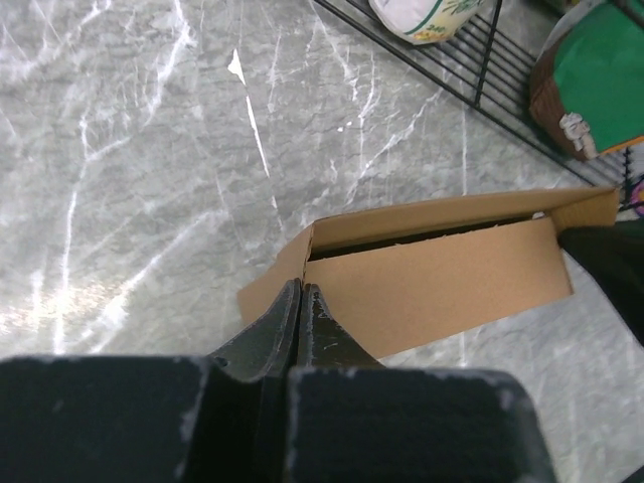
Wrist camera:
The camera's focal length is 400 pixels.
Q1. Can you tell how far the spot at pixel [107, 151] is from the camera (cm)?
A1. 24.4 cm

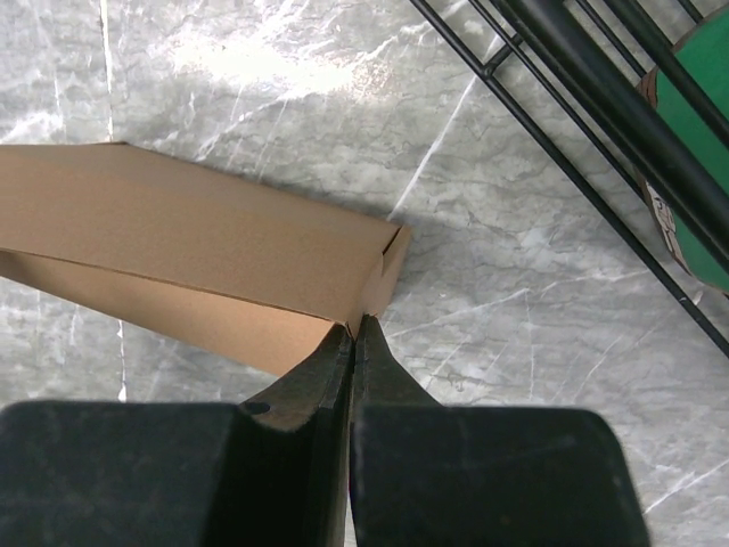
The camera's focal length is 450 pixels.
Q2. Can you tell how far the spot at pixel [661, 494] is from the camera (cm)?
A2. 26.4 cm

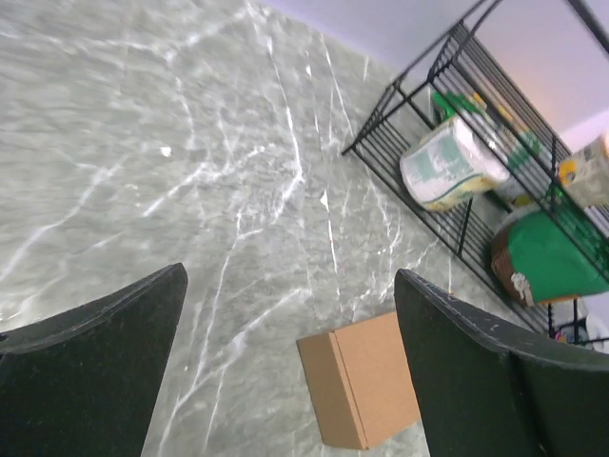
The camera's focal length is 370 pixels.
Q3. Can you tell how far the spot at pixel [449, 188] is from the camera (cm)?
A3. 45.6 cm

